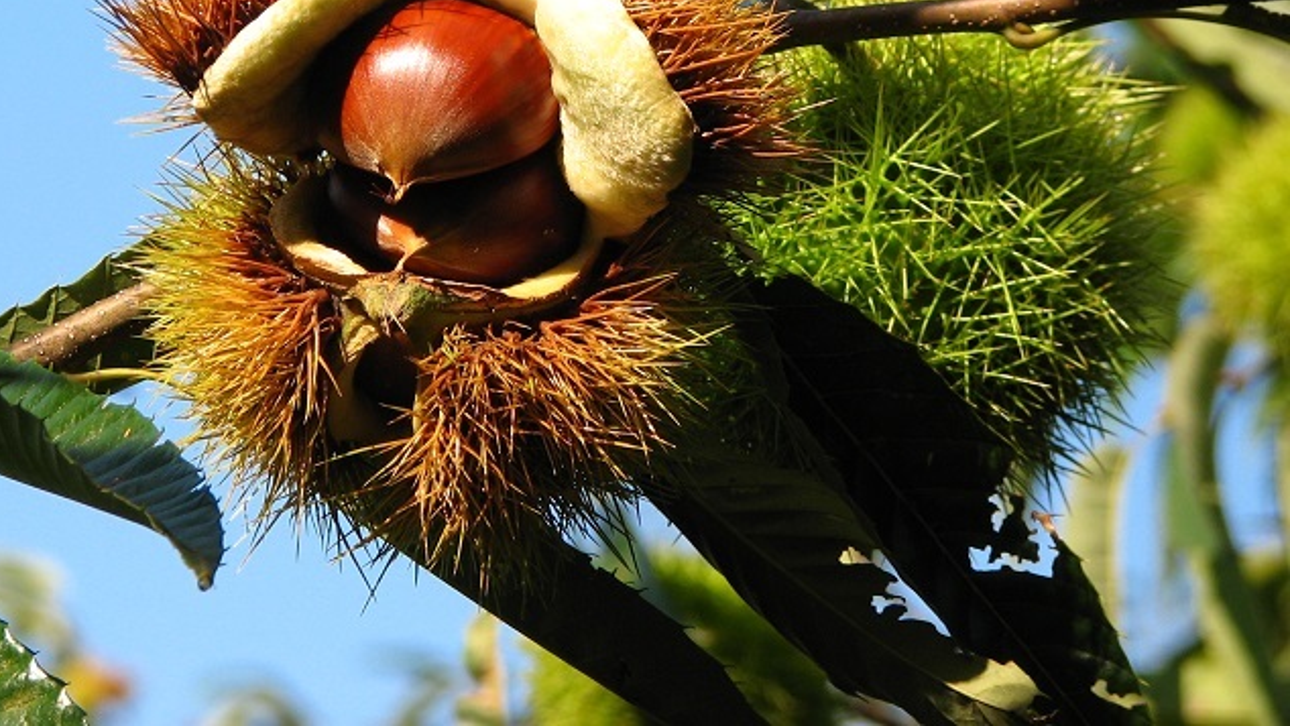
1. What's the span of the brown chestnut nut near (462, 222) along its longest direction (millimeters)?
29 millimeters
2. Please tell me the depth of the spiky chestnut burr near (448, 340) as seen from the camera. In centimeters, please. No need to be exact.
33 centimeters
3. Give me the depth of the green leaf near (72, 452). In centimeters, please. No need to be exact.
33 centimeters
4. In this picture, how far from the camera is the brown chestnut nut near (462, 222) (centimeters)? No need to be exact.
34 centimeters
